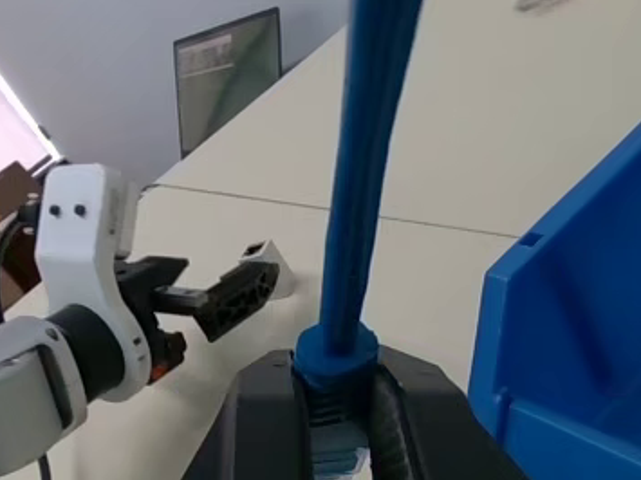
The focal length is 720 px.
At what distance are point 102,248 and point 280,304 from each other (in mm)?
146

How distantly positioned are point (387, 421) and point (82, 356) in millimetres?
264

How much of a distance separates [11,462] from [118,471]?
9.8cm

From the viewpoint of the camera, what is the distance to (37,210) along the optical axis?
349mm

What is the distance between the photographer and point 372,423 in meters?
0.086

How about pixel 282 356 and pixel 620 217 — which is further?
pixel 620 217

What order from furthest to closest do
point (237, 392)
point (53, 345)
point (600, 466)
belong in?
point (53, 345)
point (600, 466)
point (237, 392)

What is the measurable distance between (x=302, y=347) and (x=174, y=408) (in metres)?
0.333

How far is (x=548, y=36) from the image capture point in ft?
1.927

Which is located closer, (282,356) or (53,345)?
(282,356)

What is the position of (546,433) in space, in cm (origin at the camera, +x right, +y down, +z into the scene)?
(6.4, 5.6, 20.6)

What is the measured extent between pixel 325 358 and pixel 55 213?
27.7cm

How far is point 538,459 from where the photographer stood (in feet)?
0.683

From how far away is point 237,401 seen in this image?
7.7 centimetres

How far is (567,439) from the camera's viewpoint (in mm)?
200

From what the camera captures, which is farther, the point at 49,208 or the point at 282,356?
the point at 49,208

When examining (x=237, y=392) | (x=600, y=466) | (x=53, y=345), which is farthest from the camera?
(x=53, y=345)

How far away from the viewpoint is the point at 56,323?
31.7 cm

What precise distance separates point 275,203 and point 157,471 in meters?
0.279

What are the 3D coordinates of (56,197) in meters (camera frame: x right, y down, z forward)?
(-0.125, -0.020, 0.333)

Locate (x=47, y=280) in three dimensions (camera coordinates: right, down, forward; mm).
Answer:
(-132, 19, 337)

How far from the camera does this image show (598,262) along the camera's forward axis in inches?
9.53

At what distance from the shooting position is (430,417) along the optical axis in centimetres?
7.5
